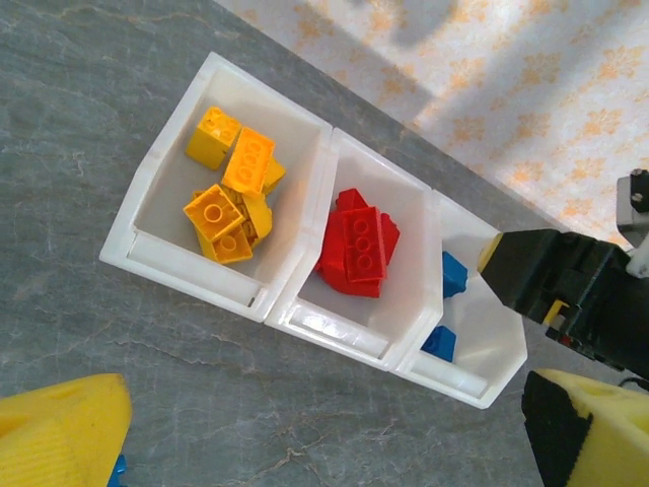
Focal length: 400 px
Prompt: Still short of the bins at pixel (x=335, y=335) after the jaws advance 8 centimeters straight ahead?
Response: yes

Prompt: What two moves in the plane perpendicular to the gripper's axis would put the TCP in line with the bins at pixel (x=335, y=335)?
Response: 0.8 centimeters to the right, 12.9 centimeters down

